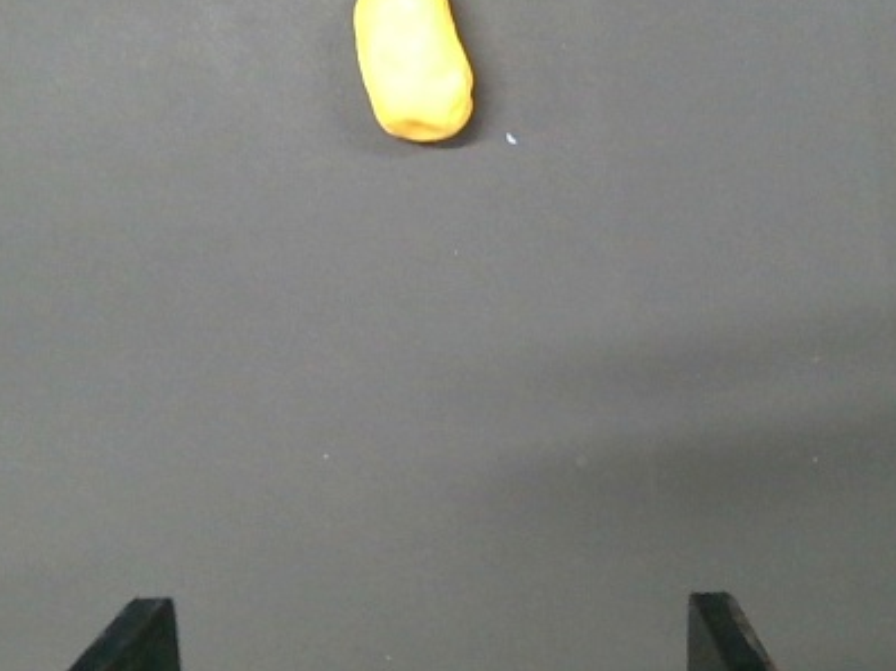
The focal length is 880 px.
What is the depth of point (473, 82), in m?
0.505
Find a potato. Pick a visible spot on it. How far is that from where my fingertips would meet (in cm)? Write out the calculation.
Where the fingertips would meet: at (436, 652), depth ≈ 16.4 cm
Potato: at (417, 70), depth ≈ 45.8 cm
Ahead = object depth − fingertip depth = 45.8 − 16.4 = 29.4 cm
Right of the fingertips ≈ -2.8 cm
Down from the fingertips ≈ -19.4 cm
Distance = √(ahead² + right² + down²) = √(29.4² + (-2.8)² + (-19.4)²) = 35.3 cm
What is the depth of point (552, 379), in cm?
53.7
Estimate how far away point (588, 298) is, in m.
0.528
